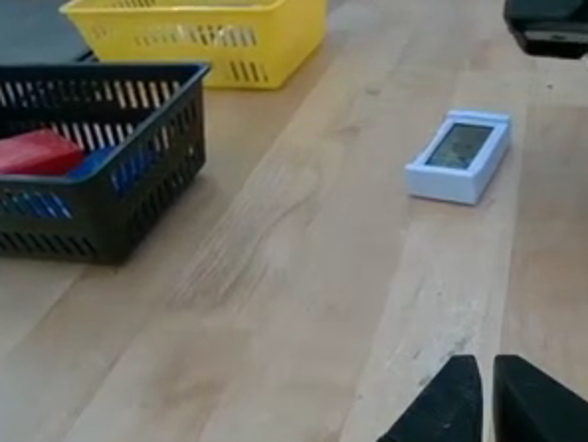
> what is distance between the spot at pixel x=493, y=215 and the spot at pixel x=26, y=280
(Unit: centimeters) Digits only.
21.1
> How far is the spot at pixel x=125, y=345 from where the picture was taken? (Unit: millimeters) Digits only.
261
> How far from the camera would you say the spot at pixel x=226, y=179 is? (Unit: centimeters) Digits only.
35.3
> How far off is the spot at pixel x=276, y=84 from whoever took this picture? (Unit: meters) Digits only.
0.437
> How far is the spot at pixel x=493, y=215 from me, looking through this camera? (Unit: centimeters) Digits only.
28.3
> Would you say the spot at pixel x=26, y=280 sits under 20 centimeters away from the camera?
No.
